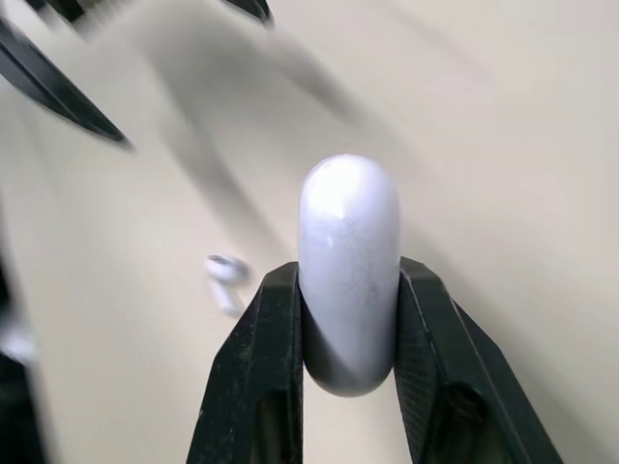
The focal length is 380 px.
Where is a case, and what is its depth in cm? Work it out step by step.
Location: (348, 260)
Opposite edges: (298, 275), (398, 275)
Span in pixels = 398 - 298 = 100 px
Physical span ≈ 2.0 cm
Depth = focal length × physical span / span in pixels = 380 × 2.0 / 100 = 7.6 cm
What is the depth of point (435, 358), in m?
0.060
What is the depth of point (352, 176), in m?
0.072
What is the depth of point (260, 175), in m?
0.216
